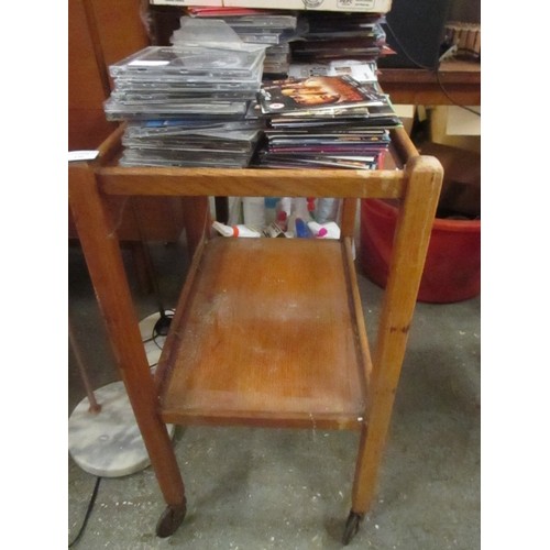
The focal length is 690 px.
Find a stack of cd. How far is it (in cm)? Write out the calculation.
Location: (188, 101)
Opposite edges: (108, 119), (261, 76)
Size in the image = √((261 - 108)² + (119 - 76)²) = 159 px
True size ≈ 16.5 cm
Depth = focal length × true size / size in the image = 690 × 16.5 / 159 = 71.6 cm
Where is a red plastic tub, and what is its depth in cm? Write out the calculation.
Location: (440, 257)
Opposite edges: (361, 229), (480, 274)
Size in the image = √((480 - 361)² + (274 - 229)²) = 127 px
True size ≈ 26.5 cm
Depth = focal length × true size / size in the image = 690 × 26.5 / 127 = 144.0 cm
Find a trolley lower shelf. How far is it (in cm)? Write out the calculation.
Location: (267, 337)
Opposite edges: (160, 383), (358, 301)
Size in the image = √((358 - 160)² + (383 - 301)²) = 214 px
True size ≈ 30.1 cm
Depth = focal length × true size / size in the image = 690 × 30.1 / 214 = 97.1 cm
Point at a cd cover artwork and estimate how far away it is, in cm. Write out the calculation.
Location: (316, 94)
Opposite edges: (259, 98), (383, 96)
Size in the image = √((383 - 259)² + (98 - 96)²) = 124 px
True size ≈ 13.6 cm
Depth = focal length × true size / size in the image = 690 × 13.6 / 124 = 75.7 cm
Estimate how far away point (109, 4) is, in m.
1.015
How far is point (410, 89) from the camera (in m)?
1.252
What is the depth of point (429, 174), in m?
0.675
